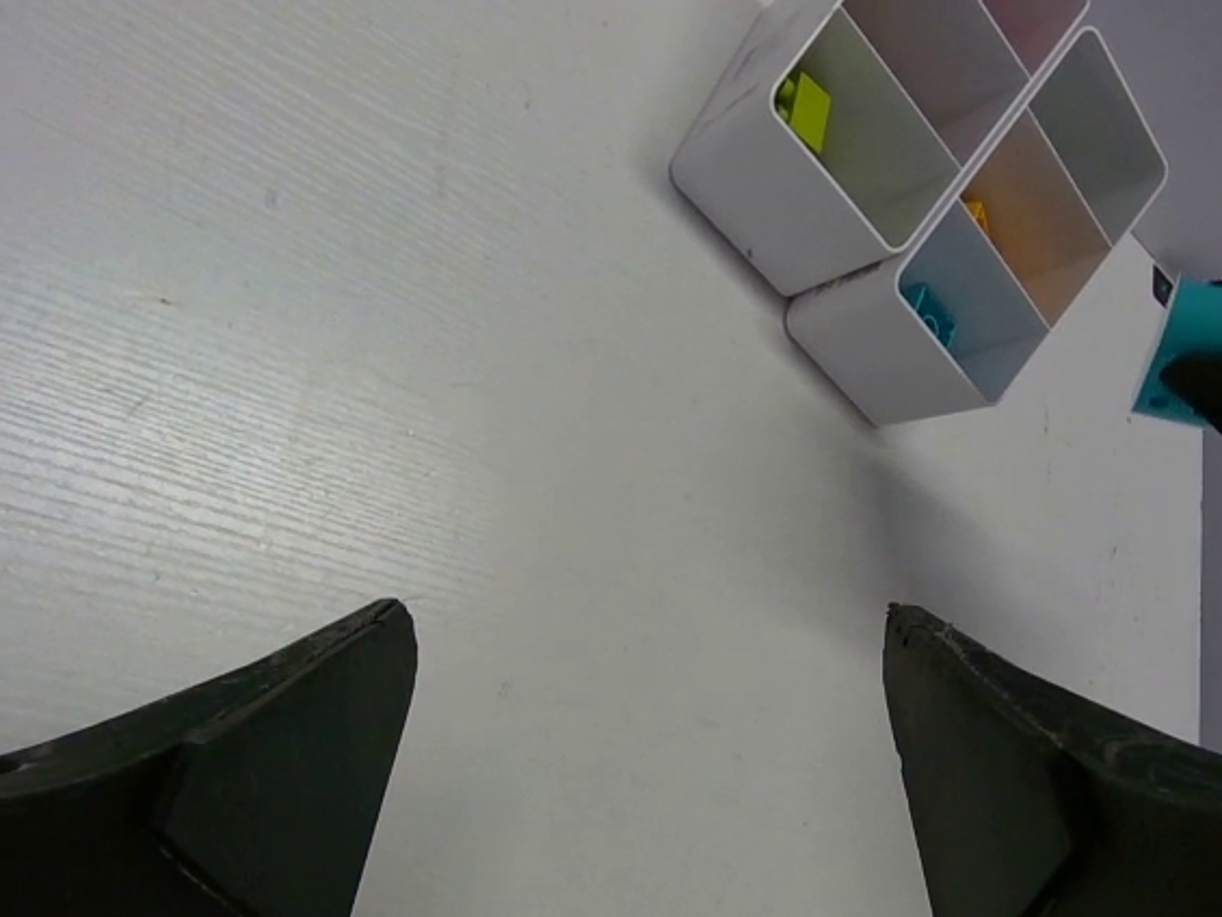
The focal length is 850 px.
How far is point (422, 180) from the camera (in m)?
0.32
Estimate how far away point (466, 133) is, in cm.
33.4
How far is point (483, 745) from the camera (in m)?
0.31
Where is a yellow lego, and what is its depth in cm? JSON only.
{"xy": [801, 102], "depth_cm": 35.9}
